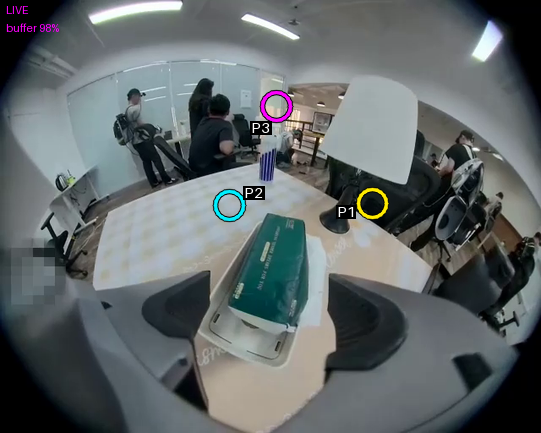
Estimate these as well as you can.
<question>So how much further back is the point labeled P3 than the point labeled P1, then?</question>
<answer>about 273.7 cm</answer>
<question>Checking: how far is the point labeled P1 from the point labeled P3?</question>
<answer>about 424.7 cm</answer>
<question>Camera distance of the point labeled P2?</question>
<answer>about 39.8 cm</answer>
